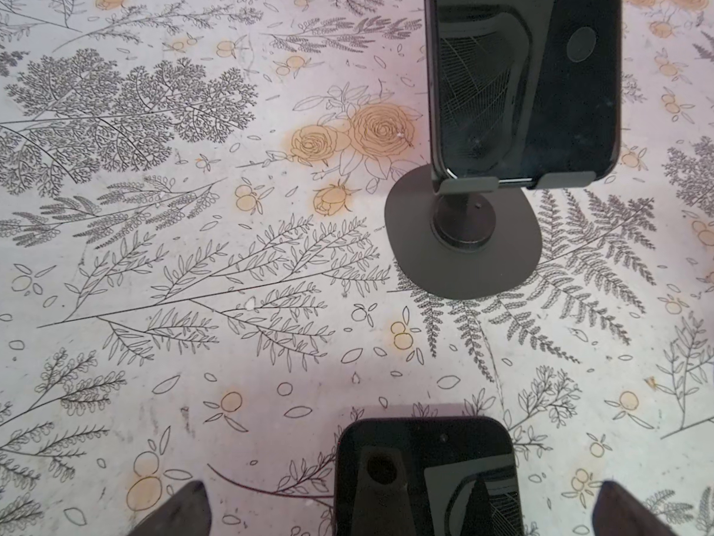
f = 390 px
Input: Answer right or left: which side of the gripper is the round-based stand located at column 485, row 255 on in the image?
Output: right
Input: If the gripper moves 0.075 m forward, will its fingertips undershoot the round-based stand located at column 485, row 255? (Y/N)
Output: Y
